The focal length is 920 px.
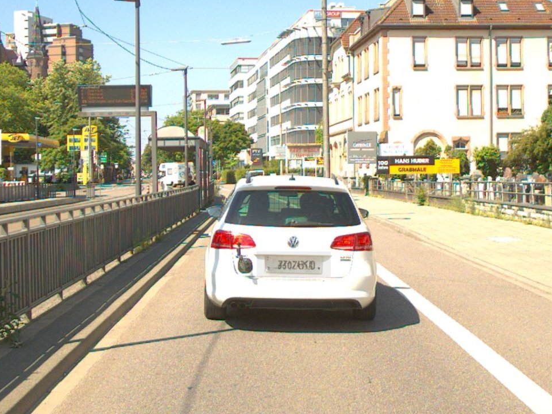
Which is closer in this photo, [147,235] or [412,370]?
[412,370]

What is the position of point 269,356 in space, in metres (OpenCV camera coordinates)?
(-0.06, 1.19, 7.78)

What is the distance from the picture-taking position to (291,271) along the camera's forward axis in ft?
27.3

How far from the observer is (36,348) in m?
7.38

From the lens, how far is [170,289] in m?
11.8

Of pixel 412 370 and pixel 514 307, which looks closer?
pixel 412 370

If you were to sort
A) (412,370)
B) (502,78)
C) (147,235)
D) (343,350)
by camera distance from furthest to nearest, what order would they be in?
(502,78) → (147,235) → (343,350) → (412,370)

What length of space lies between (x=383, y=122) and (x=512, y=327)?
189 feet

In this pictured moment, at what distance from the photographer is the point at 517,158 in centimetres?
5474

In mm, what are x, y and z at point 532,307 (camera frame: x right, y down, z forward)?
(2907, 1083, 10468)

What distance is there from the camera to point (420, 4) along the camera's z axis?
65.8 m

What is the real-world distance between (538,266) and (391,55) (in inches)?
2062

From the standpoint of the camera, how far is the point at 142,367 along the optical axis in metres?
7.12

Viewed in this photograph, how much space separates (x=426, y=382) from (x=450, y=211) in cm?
2466

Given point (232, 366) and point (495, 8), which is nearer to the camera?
point (232, 366)

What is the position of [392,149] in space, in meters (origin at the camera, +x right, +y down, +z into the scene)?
(7.07, -3.36, 55.96)

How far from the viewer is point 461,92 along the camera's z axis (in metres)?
66.8

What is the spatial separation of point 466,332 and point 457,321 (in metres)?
0.69

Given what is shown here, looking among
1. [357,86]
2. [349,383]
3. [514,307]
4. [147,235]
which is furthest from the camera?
[357,86]

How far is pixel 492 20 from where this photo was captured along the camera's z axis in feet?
217

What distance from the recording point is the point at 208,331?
8781mm

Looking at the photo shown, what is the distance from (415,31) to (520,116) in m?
9.85

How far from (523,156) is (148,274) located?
50.6m
